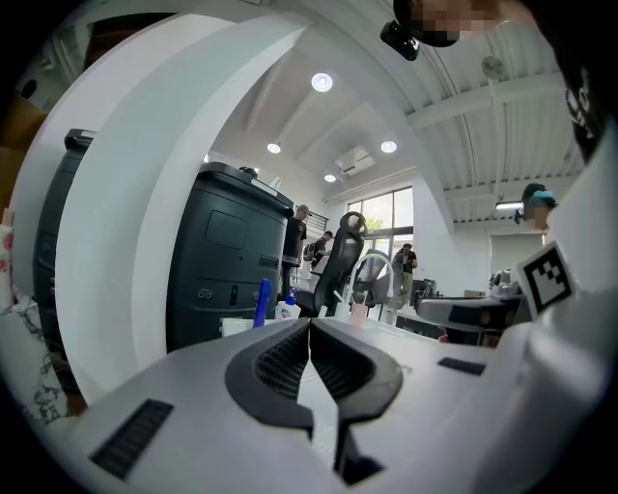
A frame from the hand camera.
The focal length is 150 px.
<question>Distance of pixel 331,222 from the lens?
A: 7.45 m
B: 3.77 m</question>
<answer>A</answer>
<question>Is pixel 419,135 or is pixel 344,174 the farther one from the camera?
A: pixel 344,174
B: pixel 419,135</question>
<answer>A</answer>
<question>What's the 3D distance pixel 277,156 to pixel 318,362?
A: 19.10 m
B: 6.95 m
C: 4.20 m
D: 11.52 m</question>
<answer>B</answer>
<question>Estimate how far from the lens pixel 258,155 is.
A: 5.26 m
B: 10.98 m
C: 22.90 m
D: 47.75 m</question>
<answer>A</answer>
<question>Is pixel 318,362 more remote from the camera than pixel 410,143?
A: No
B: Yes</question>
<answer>A</answer>
